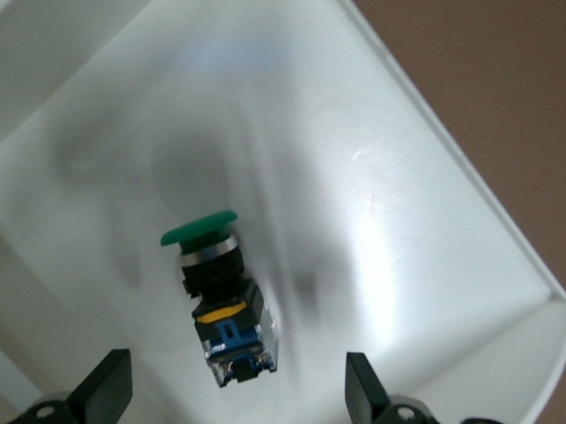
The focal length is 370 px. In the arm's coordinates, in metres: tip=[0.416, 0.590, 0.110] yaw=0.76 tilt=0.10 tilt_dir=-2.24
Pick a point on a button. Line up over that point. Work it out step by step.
Button: at (219, 296)
Going straight down, the gripper lands at: (243, 355)
Gap right in the image ≈ -0.012 m
Gap up in the image ≈ 0.025 m
Image right, in the arm's axes = (cos(yaw), sin(yaw)) = (cos(0.76), sin(0.76)) = (0.725, 0.689)
Image up, in the arm's axes = (-sin(yaw), cos(yaw)) = (-0.689, 0.725)
Move = gap right × image right + gap up × image up = -0.012 × (0.725, 0.689) + 0.025 × (-0.689, 0.725) = (-0.026, 0.010) m
New position = tip + move = (0.416, 0.590) + (-0.026, 0.010) = (0.390, 0.600) m
Distance to move = √((-0.026)² + 0.010²) = 0.028 m
Lined up before the move (within 0.02 m)? 0.028 ≥ 0.02, so no
